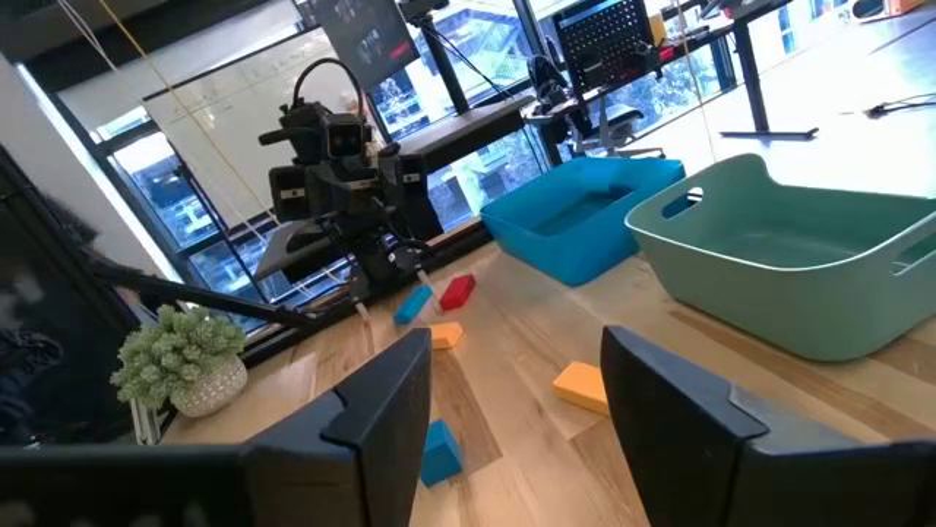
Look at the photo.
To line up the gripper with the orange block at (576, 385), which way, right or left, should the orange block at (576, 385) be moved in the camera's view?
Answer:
left
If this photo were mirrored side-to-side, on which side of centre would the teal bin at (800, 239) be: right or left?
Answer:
left
